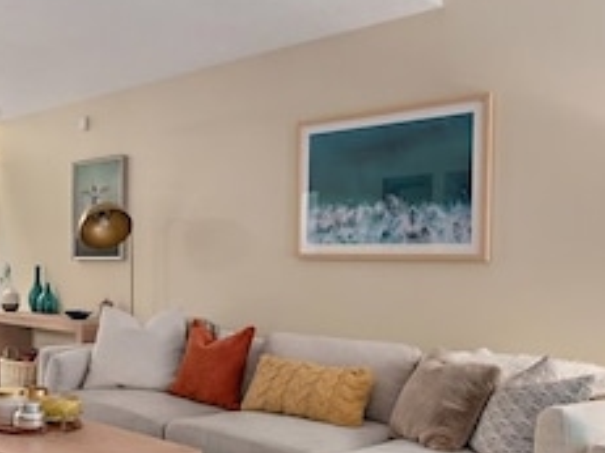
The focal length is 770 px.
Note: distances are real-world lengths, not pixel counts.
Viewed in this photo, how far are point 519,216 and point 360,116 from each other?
0.96 meters

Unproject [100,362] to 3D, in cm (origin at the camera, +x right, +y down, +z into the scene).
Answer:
(-117, 78, 426)

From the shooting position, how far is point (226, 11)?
3822 millimetres

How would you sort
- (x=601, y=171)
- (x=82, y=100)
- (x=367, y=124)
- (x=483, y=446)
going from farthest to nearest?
(x=82, y=100), (x=367, y=124), (x=601, y=171), (x=483, y=446)

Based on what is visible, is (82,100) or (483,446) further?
(82,100)

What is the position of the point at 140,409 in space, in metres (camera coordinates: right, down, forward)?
(-0.80, 0.90, 3.66)

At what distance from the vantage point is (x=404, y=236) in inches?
156

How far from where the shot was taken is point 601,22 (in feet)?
11.2

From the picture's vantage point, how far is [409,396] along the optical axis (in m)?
3.24

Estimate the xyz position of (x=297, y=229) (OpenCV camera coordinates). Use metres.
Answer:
(-0.06, 0.02, 4.35)

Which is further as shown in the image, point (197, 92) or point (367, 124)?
point (197, 92)

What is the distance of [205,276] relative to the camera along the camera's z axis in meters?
4.81

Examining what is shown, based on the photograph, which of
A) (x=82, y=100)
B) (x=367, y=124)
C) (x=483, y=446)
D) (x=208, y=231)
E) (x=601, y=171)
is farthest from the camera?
(x=82, y=100)

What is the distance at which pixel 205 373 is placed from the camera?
3942mm

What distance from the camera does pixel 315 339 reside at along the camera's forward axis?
153 inches

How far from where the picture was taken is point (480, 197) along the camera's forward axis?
370 cm

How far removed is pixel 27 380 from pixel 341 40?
290 cm

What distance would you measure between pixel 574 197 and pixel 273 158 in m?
1.65

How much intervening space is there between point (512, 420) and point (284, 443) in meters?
0.85

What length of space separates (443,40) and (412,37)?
17 cm

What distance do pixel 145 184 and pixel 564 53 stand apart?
8.99ft

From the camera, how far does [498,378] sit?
3116 mm

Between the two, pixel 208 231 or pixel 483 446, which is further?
pixel 208 231
